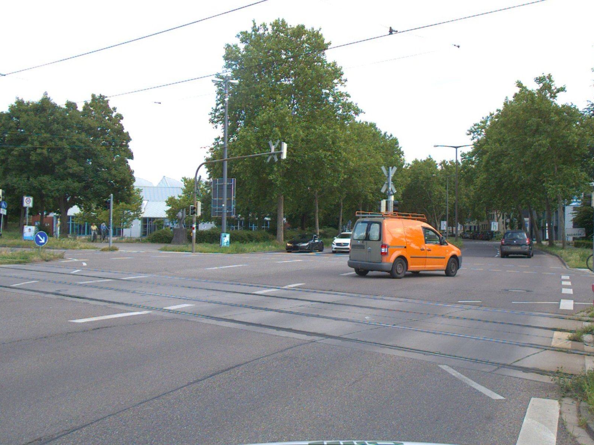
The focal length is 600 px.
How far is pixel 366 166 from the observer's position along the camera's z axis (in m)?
62.2

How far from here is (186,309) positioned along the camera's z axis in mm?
11307

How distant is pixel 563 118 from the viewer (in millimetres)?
41249

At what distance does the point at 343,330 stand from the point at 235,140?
42486 millimetres

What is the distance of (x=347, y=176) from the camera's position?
202ft

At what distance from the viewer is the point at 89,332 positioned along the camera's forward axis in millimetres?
8425

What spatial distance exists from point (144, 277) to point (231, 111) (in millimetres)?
36067

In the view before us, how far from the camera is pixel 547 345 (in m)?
7.98

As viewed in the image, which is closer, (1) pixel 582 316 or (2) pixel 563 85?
(1) pixel 582 316

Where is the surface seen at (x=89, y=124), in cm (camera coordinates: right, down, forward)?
(-1813, -820, 5336)

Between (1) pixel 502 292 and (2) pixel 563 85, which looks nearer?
(1) pixel 502 292

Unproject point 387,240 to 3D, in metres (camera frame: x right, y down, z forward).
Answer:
(2.73, 0.52, 17.91)

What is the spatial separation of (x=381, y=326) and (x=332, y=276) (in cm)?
929

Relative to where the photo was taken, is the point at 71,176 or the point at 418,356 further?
the point at 71,176

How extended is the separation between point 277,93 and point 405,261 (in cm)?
3229

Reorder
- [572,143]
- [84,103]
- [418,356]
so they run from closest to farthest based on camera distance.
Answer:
[418,356] < [572,143] < [84,103]

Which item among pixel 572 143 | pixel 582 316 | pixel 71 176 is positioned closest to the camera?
pixel 582 316

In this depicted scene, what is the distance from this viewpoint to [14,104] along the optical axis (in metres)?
53.6

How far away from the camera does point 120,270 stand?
2073cm

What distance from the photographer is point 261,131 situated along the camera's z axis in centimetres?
4509

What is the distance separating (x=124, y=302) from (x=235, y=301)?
2.22 meters

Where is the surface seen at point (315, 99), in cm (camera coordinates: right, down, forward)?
(157, -997, 5104)

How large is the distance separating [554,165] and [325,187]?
2674cm
